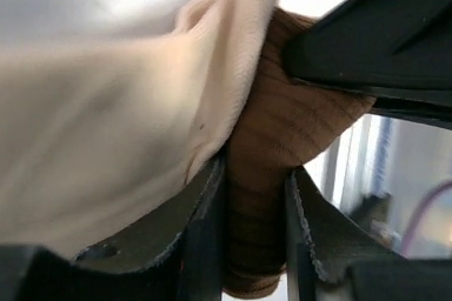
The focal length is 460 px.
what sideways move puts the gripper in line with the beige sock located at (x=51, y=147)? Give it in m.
0.044 m to the left

